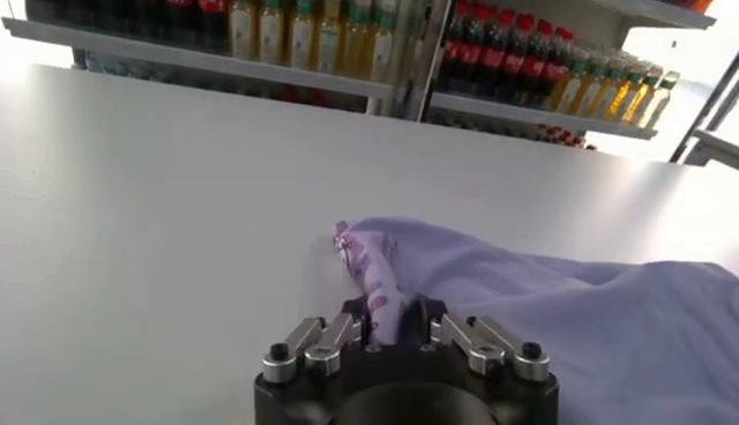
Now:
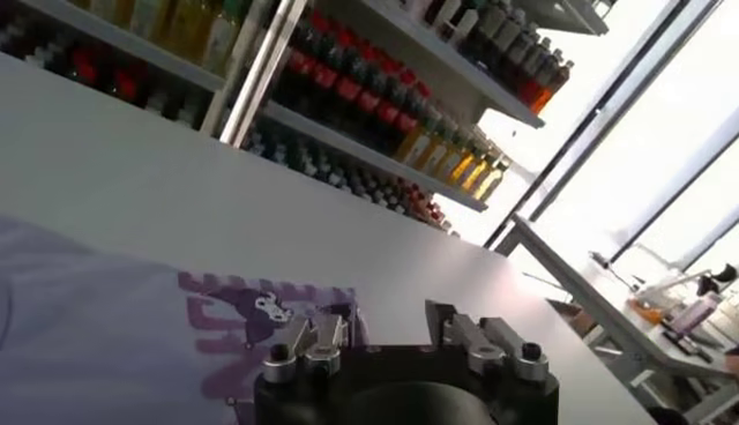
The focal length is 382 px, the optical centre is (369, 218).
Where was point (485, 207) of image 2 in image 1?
[654, 133]
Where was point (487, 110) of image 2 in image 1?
[631, 29]
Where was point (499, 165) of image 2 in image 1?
[663, 84]
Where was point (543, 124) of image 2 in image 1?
[713, 21]
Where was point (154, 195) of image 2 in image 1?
[460, 174]
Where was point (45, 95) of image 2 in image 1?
[366, 129]
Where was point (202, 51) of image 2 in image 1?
[370, 68]
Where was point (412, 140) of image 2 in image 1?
[562, 87]
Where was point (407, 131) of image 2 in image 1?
[555, 80]
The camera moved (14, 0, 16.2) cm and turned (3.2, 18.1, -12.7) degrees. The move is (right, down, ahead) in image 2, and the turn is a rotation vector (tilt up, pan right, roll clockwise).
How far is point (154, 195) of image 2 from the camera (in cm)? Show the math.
Same point in image 1: (460, 174)
Lens distortion: small
Corrected for the turn = (460, 174) rotated by (-3.2, -18.1, 12.7) degrees = (343, 204)
Parallax in x = 343 - 154 = 189 px
Pixels from centre = 343 - 369 = -26 px
Depth = (focal length · move right - pixels from centre · move ahead) / parallax = (382 · 14 - (-26) · 16.2) / 189 = (5348 - (-421.2)) / 189 = 5769.2 / 189 = 30.5 cm
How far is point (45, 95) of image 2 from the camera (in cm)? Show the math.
Same point in image 1: (366, 129)
Lens distortion: small
Corrected for the turn = (366, 129) rotated by (-3.2, -18.1, 12.7) degrees = (261, 136)
Parallax in x = 261 - 45 = 216 px
Pixels from centre = 261 - 369 = -108 px
Depth = (focal length · move right - pixels from centre · move ahead) / parallax = (382 · 14 - (-108) · 16.2) / 216 = (5348 - (-1749.6)) / 216 = 7097.6 / 216 = 32.9 cm
